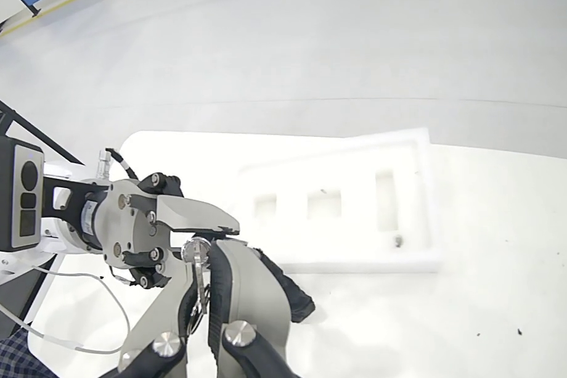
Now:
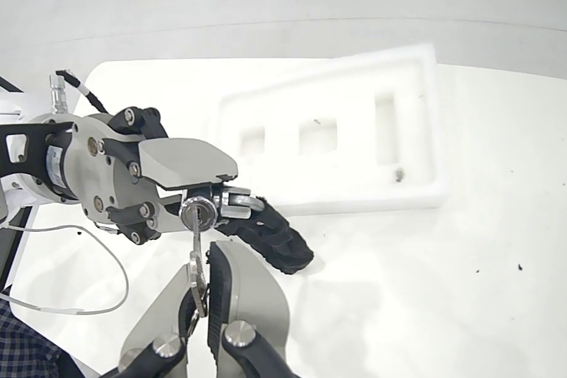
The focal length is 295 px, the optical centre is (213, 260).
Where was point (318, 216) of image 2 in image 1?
[322, 274]
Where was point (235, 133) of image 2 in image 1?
[250, 198]
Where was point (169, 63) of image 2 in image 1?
[196, 136]
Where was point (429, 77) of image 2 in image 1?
[424, 156]
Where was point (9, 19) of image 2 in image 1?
[59, 86]
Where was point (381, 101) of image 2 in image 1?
[381, 175]
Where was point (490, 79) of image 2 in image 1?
[482, 157]
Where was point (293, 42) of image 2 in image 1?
[308, 117]
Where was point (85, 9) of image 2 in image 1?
[126, 82]
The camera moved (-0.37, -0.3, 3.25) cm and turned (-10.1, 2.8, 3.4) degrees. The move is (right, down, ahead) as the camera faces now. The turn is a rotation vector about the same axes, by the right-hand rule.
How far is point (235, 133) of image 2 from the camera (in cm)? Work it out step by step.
In image 1: (250, 198)
Lens distortion: small
Corrected for the turn = (250, 198) rotated by (10.1, -2.8, -3.4) degrees = (232, 140)
Parallax in y = 140 − 133 = 7 px, too small to triangulate
Depth ≈ 44.7 cm
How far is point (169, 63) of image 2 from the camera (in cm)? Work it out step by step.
In image 1: (196, 136)
Lens distortion: small
Corrected for the turn = (196, 136) rotated by (10.1, -2.8, -3.4) degrees = (169, 70)
Parallax in y = 70 − 63 = 7 px, too small to triangulate
Depth ≈ 55.6 cm
